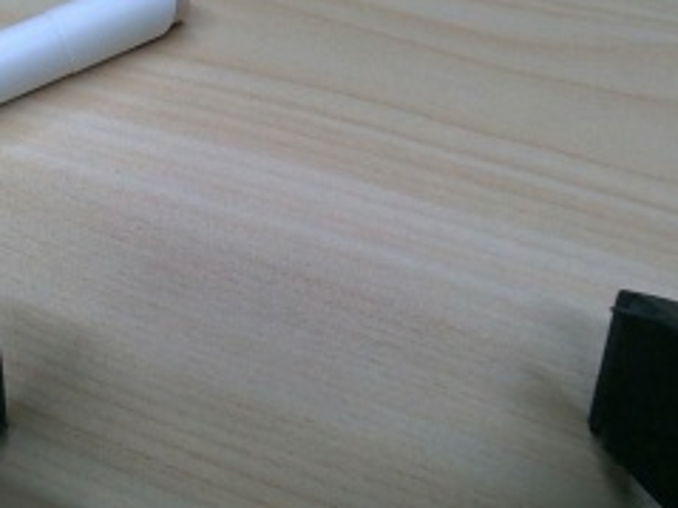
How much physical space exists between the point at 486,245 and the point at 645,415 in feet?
0.140

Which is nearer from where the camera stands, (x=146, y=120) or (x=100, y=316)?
(x=100, y=316)

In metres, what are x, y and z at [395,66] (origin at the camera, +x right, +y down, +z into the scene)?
(0.011, -0.040, 0.136)

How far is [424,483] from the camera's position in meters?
0.095

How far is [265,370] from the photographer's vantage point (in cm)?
10.0

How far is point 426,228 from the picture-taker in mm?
117

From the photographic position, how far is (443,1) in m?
0.148

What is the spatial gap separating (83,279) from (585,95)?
0.108 meters

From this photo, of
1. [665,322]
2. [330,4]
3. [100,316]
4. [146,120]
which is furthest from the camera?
[330,4]

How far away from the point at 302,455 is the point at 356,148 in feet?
0.197

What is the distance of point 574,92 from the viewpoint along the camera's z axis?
13.9cm

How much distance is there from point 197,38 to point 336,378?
0.265 ft

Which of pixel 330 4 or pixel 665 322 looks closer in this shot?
pixel 665 322

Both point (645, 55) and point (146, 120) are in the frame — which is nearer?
point (146, 120)

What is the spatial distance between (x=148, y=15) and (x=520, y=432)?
0.104m

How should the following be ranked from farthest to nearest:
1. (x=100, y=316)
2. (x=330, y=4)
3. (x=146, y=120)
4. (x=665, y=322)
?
(x=330, y=4), (x=146, y=120), (x=100, y=316), (x=665, y=322)

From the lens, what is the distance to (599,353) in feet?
0.362

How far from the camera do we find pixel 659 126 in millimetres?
137

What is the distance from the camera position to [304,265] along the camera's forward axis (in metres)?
0.110

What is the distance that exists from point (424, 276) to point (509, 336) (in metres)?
0.017

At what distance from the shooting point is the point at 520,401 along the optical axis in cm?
10.4

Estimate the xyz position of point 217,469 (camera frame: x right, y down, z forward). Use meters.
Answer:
(-0.019, 0.033, 0.091)

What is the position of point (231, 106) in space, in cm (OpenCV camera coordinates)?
(-2.2, -3.0, 12.5)
